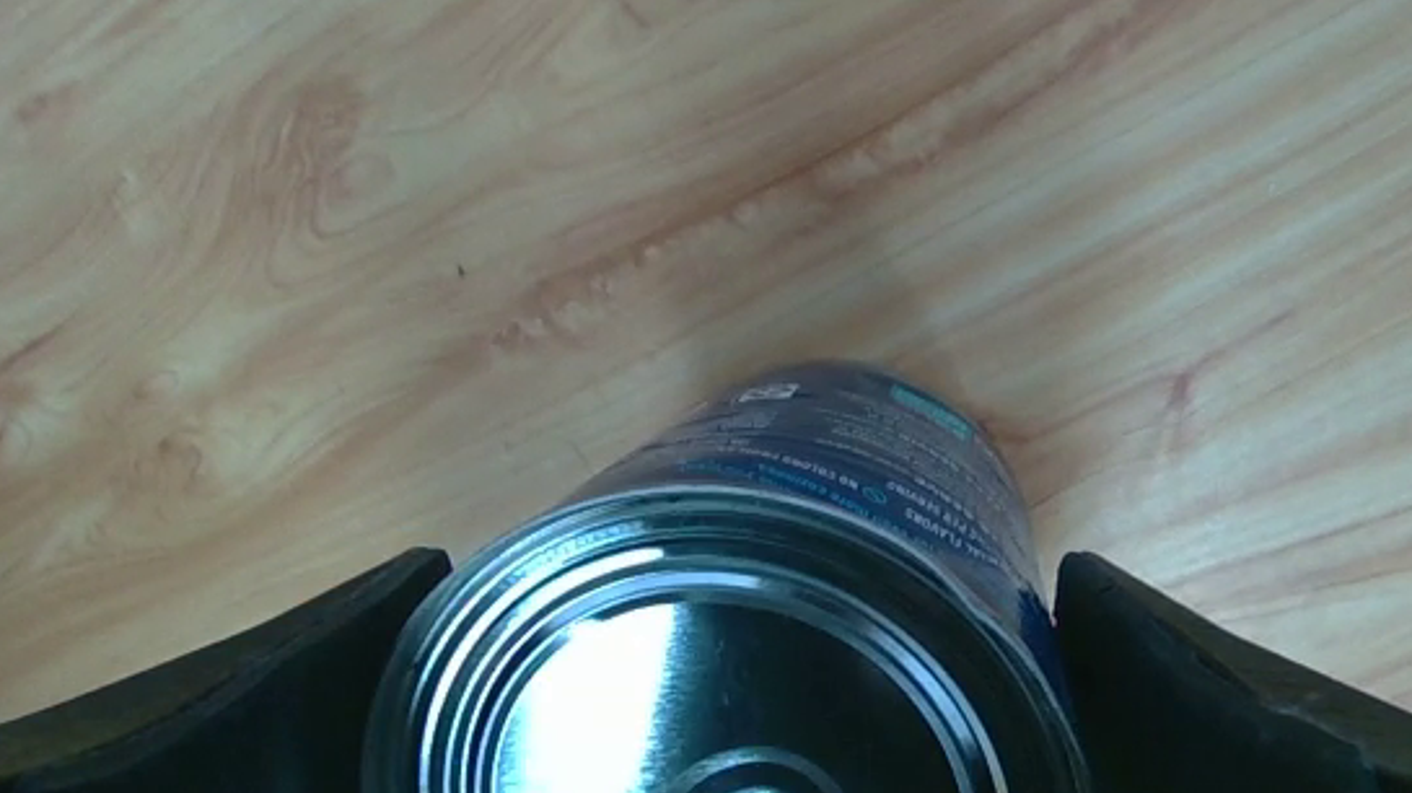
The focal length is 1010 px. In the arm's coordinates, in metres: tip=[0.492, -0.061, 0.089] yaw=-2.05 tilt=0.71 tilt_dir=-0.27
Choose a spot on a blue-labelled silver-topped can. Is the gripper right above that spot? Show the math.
Blue-labelled silver-topped can: at (729, 783)
Where the gripper would land: (749, 579)
Error right in the image ≈ 0.007 m
Error up in the image ≈ -0.011 m
Image right, in the arm's axes = (cos(yaw), sin(yaw)) = (cos(-2.05), sin(-2.05)) = (-0.461, -0.887)
Image up, in the arm's axes = (-sin(yaw), cos(yaw)) = (0.887, -0.461)
Move = error right × image right + error up × image up = 0.007 × (-0.461, -0.887) + (-0.011) × (0.887, -0.461) = (-0.013, -0.001) m
Goal = tip + move = (0.492, -0.061) + (-0.013, -0.001) = (0.479, -0.062) m
Length of the move = √((-0.013)² + (-0.001)²) = 0.013 m
Lined up (within 0.02 m)? 0.013 < 0.02, so yes
